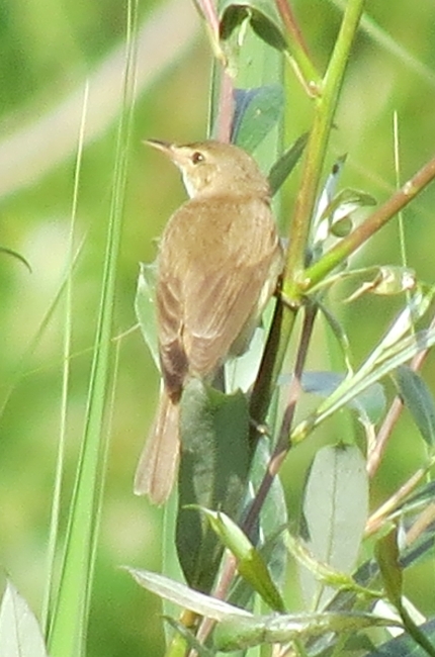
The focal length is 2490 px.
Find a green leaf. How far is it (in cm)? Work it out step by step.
Position in the image: (208, 474)
Opposite edges: (196, 587), (219, 391)
Size in the image = √((219 - 196)² + (587 - 391)²) = 197 px
Physical size ≈ 5.5 cm
Depth = focal length × physical size / size in the image = 2490 × 5.5 / 197 = 69.5 cm
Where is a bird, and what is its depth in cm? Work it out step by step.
Position in the image: (207, 285)
Opposite edges: (159, 503), (235, 146)
Size in the image = √((235 - 159)² + (503 - 146)²) = 365 px
Physical size ≈ 13.1 cm
Depth = focal length × physical size / size in the image = 2490 × 13.1 / 365 = 89.4 cm
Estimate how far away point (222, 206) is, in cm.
97.6
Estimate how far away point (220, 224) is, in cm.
94.0
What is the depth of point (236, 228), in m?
0.92
